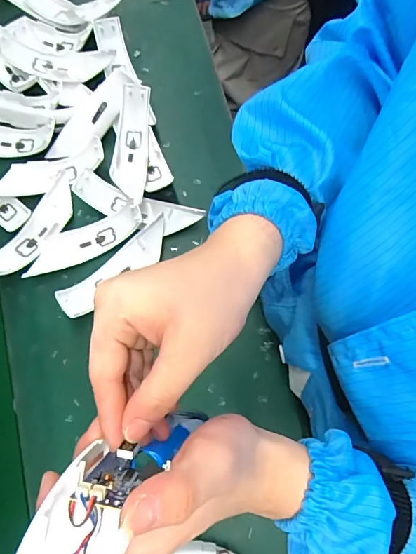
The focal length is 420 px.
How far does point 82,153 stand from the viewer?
61.8cm

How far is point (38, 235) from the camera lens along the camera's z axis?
0.598 metres

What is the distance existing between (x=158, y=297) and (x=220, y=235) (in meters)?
0.065

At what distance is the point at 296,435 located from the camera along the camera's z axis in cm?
53.1

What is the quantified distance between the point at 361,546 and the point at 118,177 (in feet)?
1.728

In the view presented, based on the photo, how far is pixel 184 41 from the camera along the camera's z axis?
2.375 ft

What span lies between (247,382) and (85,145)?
41.6 cm

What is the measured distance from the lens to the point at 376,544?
0.214 metres

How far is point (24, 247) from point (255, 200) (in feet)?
1.464

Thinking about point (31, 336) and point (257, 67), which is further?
point (257, 67)

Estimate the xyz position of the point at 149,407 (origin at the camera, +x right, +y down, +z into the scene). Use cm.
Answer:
(-2.9, 6.4, 19.9)

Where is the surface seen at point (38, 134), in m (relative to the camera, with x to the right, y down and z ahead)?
(-0.258, -0.215, 0.629)

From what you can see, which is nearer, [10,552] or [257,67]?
[10,552]

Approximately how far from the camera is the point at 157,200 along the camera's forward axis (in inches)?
23.86

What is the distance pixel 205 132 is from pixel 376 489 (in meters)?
0.543

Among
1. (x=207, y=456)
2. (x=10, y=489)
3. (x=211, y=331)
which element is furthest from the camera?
(x=10, y=489)

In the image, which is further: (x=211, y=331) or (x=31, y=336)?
(x=31, y=336)

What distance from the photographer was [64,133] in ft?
2.047

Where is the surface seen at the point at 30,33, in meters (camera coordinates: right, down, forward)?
(-0.279, -0.381, 0.657)

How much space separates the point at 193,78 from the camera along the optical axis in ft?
2.241

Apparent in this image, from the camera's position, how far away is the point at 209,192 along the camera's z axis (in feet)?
2.022

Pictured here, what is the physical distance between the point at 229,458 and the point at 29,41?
0.717 metres

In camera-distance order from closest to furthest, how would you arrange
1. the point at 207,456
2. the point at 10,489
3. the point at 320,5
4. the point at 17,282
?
the point at 207,456 → the point at 17,282 → the point at 10,489 → the point at 320,5
